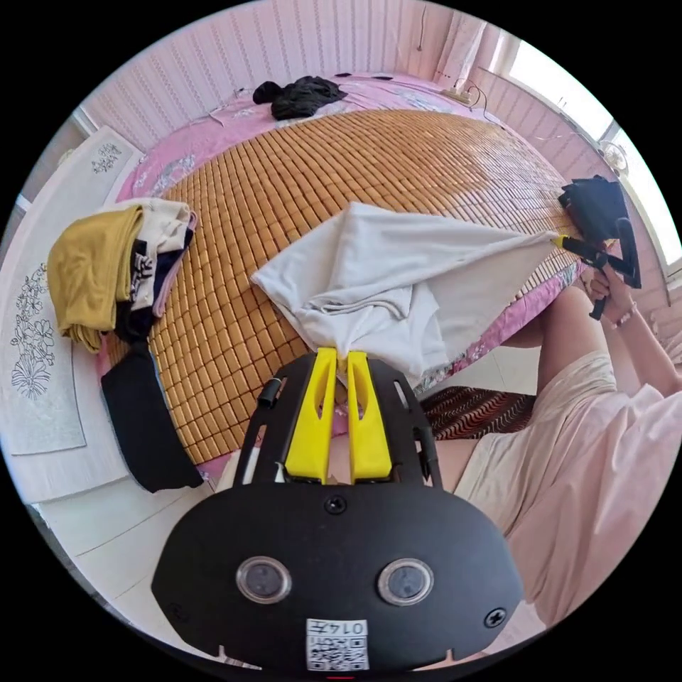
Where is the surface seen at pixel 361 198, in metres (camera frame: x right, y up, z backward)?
(0.034, 0.317, -0.353)

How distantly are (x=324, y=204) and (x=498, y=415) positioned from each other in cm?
63.2

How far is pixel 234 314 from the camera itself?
0.327 meters

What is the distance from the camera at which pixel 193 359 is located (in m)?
0.319

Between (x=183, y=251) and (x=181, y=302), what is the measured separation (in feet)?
0.422

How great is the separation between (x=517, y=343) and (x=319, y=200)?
2.427ft

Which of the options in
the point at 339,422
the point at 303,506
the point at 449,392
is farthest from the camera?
the point at 449,392

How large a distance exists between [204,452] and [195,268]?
38.4 centimetres

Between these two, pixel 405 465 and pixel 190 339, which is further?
pixel 190 339

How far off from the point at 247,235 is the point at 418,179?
0.420 meters

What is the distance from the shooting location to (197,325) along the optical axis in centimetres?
32.8

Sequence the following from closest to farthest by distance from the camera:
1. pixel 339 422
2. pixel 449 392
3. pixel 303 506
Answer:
pixel 303 506
pixel 339 422
pixel 449 392

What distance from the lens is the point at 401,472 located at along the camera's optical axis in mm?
59

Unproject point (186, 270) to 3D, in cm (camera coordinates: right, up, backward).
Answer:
(-35.8, 17.5, -34.4)

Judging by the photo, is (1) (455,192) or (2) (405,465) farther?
(1) (455,192)

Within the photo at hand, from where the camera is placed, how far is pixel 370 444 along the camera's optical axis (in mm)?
69

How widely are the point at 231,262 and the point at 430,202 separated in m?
0.443

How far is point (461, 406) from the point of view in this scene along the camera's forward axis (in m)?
0.554

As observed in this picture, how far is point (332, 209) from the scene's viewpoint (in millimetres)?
349

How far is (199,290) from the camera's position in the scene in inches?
13.12

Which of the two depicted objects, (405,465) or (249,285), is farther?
(249,285)

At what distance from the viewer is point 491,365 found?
2.664 feet

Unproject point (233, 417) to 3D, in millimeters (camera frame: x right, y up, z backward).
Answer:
(-196, -121, -306)
